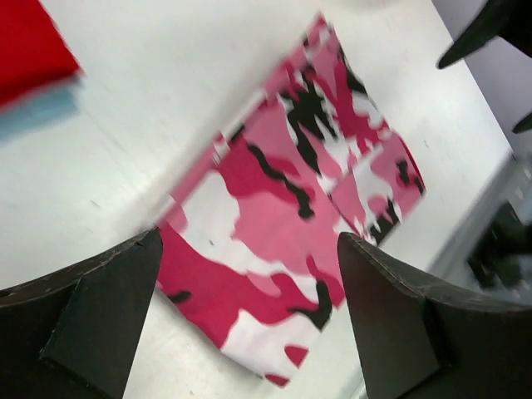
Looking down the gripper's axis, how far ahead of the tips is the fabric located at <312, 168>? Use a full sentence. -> Looking down the gripper's axis, the fingertips are behind the fabric located at <312, 168> by 20.1 cm.
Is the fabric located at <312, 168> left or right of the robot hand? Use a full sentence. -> The side of the gripper that the fabric located at <312, 168> is on is the right.
